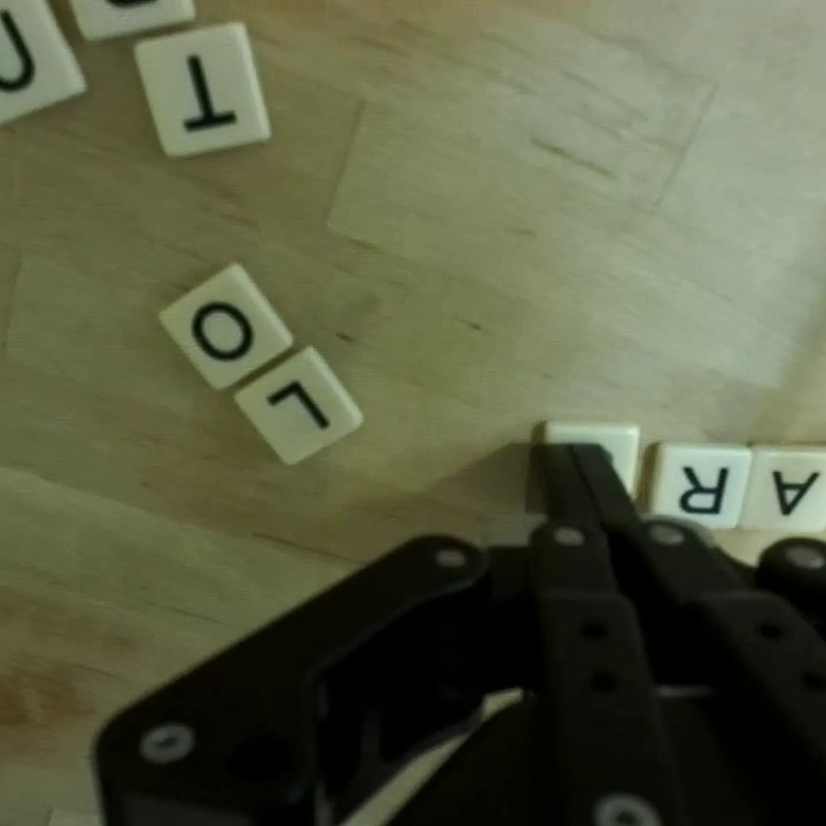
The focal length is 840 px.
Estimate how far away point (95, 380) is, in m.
0.166
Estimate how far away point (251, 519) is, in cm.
18.0
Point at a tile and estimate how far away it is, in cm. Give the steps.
Position in the image: (199, 70)
Edges: (149, 103), (257, 77)
Apparent size = sqrt((257 - 149)**2 + (103 - 77)**2) = 111 px
Physical size ~ 1.9 cm
Depth = focal length * physical size / apparent size = 840 * 1.9 / 111 = 14.4 cm
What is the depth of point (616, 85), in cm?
14.5
